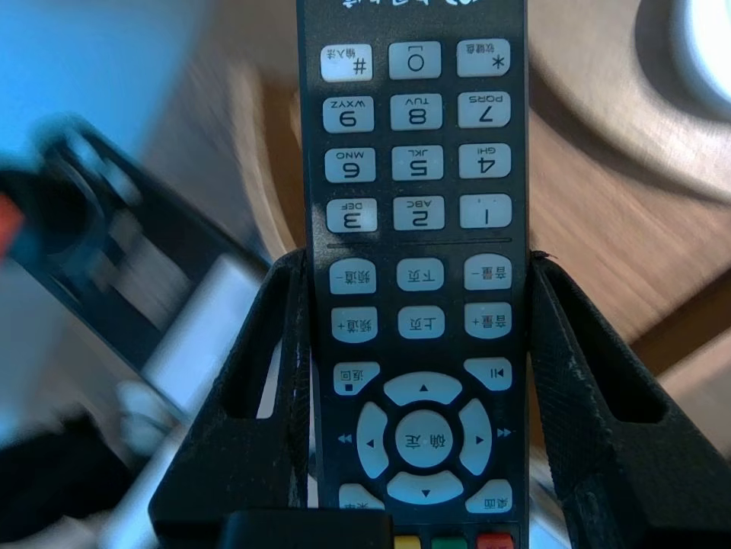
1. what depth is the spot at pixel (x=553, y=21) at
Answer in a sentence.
I'd estimate 292 millimetres.
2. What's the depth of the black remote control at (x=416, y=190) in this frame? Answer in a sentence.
The black remote control at (x=416, y=190) sits about 100 millimetres away.
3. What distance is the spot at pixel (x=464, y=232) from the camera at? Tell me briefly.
Around 100 millimetres.
